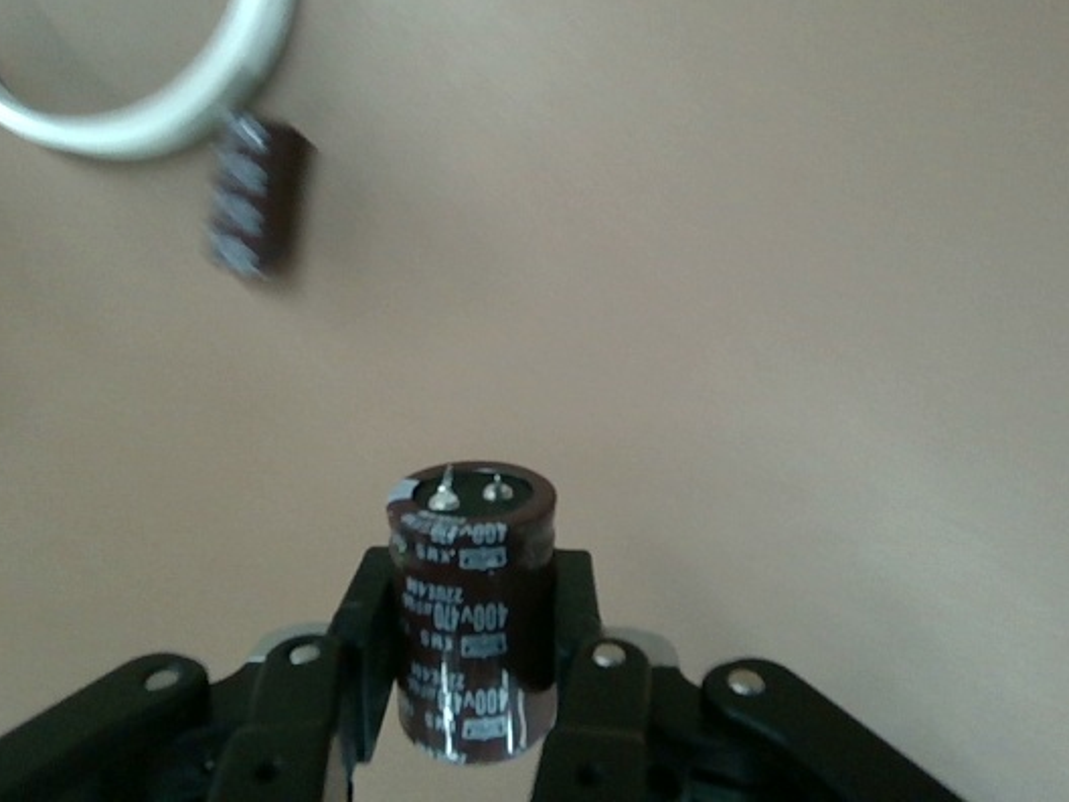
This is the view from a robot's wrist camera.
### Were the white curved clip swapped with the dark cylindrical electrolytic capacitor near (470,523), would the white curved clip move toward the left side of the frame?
No.

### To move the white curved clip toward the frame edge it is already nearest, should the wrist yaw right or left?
Right.

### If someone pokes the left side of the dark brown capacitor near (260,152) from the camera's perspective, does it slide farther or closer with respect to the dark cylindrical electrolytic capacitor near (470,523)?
Closer.

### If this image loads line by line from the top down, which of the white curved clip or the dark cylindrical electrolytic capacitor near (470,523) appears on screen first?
The white curved clip.

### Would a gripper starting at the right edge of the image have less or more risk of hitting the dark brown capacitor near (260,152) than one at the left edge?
Less.

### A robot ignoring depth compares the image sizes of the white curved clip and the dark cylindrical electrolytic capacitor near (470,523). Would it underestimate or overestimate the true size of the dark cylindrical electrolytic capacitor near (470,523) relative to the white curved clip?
Overestimate.

